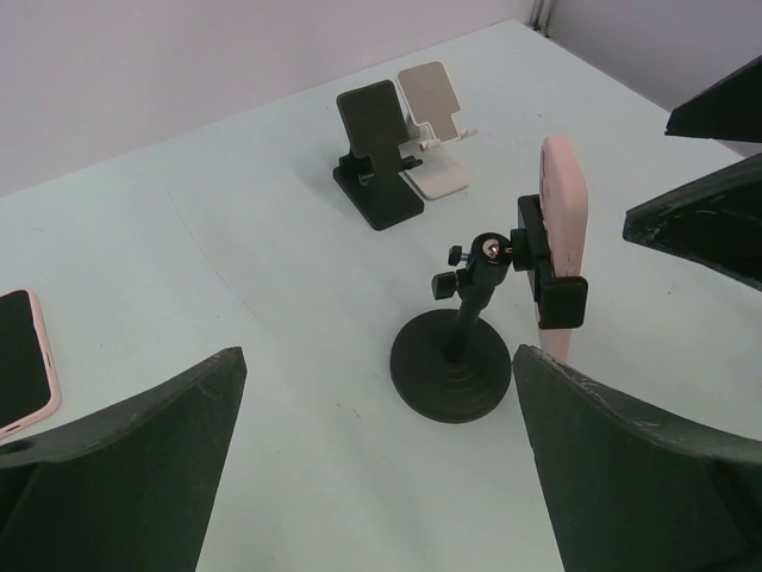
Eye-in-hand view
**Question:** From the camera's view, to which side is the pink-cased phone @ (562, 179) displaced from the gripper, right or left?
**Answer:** Right

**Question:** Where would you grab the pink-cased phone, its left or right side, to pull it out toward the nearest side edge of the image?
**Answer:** Right

